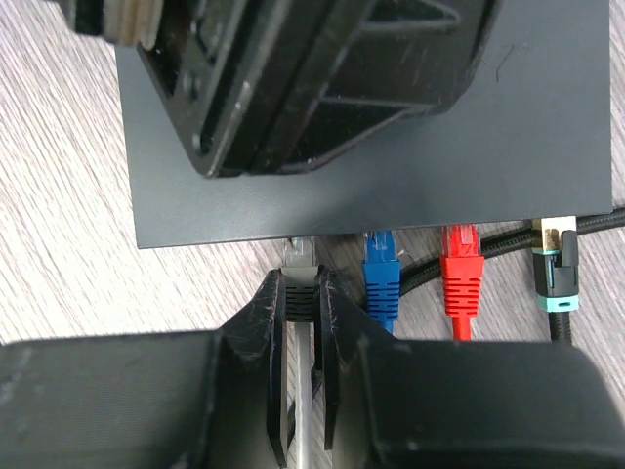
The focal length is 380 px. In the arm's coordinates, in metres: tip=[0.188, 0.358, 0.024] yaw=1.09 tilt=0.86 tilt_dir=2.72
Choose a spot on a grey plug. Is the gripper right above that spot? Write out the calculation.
Grey plug: at (300, 256)
Where the gripper would land: (306, 280)
Error right in the picture ≈ -0.002 m
Error up in the picture ≈ 0.009 m
Picture right, in the arm's axes = (cos(yaw), sin(yaw)) = (cos(1.09), sin(1.09)) = (0.462, 0.887)
Picture up, in the arm's axes = (-sin(yaw), cos(yaw)) = (-0.887, 0.462)
Move = error right × picture right + error up × picture up = -0.002 × (0.462, 0.887) + 0.009 × (-0.887, 0.462) = (-0.009, 0.002) m
Target = tip + move = (0.188, 0.358) + (-0.009, 0.002) = (0.179, 0.360) m
Distance to move = √((-0.009)² + 0.002²) = 0.009 m
Lined up (within 0.02 m)? 0.009 < 0.02, so yes
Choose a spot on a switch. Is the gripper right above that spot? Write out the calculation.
Switch: at (488, 147)
Where the gripper would land: (306, 280)
Error right in the picture ≈ 0.060 m
Error up in the picture ≈ 0.046 m
Picture right, in the arm's axes = (cos(yaw), sin(yaw)) = (cos(1.09), sin(1.09)) = (0.462, 0.887)
Picture up, in the arm's axes = (-sin(yaw), cos(yaw)) = (-0.887, 0.462)
Move = error right × picture right + error up × picture up = 0.060 × (0.462, 0.887) + 0.046 × (-0.887, 0.462) = (-0.013, 0.074) m
Target = tip + move = (0.188, 0.358) + (-0.013, 0.074) = (0.175, 0.432) m
Distance to move = √((-0.013)² + 0.074²) = 0.075 m
Lined up (within 0.02 m)? 0.075 ≥ 0.02, so no
